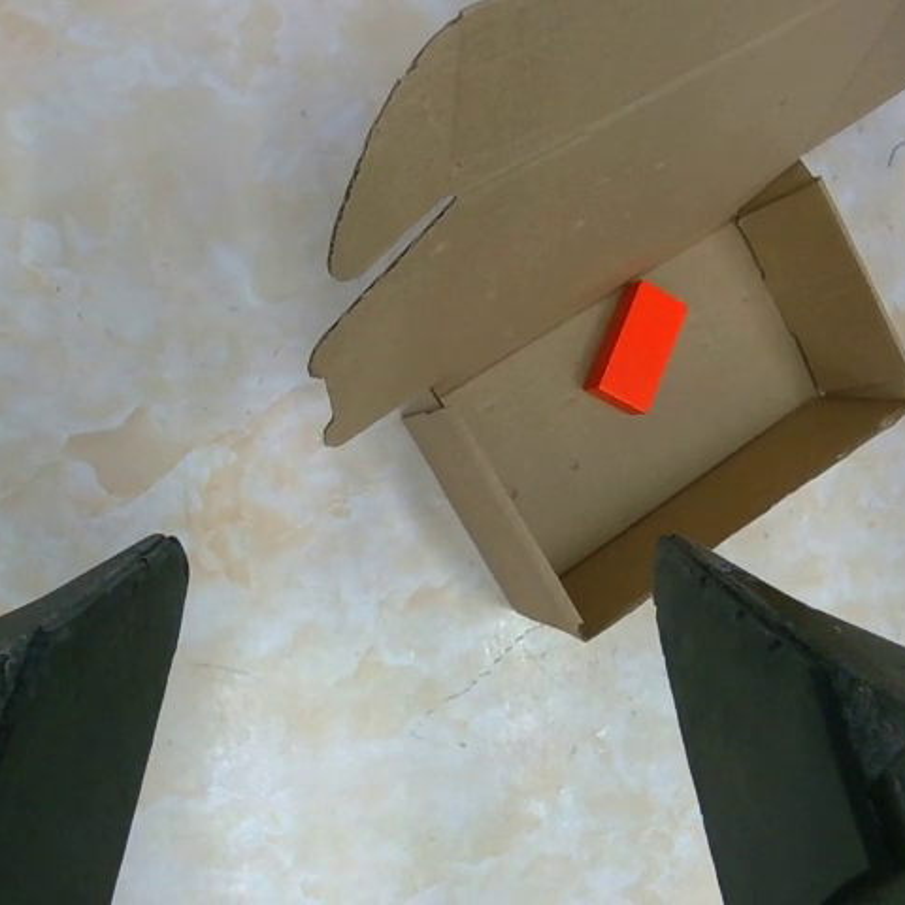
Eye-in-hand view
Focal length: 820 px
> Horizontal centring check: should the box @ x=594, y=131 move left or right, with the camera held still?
left
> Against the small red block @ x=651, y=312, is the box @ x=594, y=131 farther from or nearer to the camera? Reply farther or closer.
closer
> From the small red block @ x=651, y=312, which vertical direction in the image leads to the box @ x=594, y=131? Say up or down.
up
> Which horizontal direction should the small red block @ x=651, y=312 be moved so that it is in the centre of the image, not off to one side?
left
